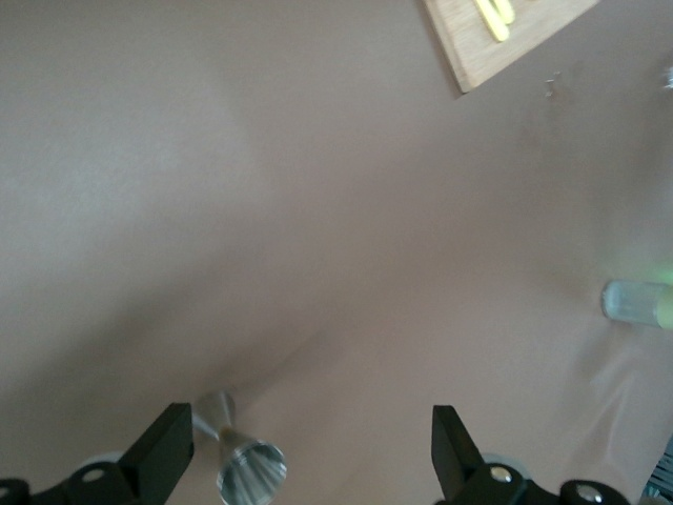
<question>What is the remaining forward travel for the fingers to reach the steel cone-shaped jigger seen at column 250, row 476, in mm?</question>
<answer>119 mm</answer>
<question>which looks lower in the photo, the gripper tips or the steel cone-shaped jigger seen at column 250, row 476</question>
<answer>the steel cone-shaped jigger seen at column 250, row 476</answer>
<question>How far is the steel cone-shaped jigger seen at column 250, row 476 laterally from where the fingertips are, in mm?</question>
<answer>54 mm to the left</answer>
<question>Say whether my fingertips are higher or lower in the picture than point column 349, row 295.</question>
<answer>lower</answer>
